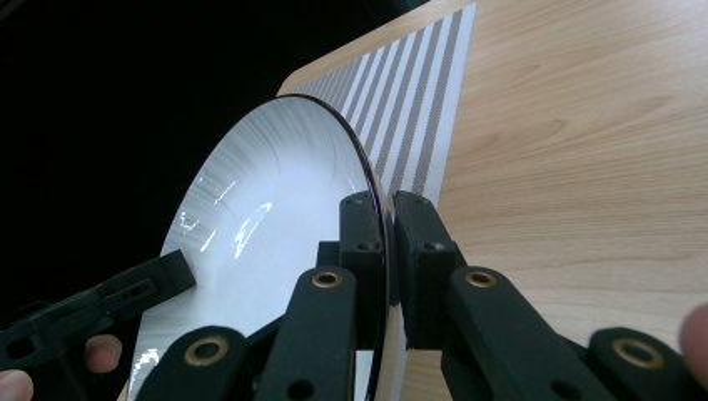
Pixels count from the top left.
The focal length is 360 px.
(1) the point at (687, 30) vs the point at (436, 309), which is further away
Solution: the point at (687, 30)
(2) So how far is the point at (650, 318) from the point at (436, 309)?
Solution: approximately 134 millimeters
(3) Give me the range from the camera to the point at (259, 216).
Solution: approximately 197 millimeters
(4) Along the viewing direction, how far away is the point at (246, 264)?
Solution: approximately 195 millimeters
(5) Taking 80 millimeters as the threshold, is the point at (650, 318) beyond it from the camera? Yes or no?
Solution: yes
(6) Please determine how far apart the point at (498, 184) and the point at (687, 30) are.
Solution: approximately 137 millimeters
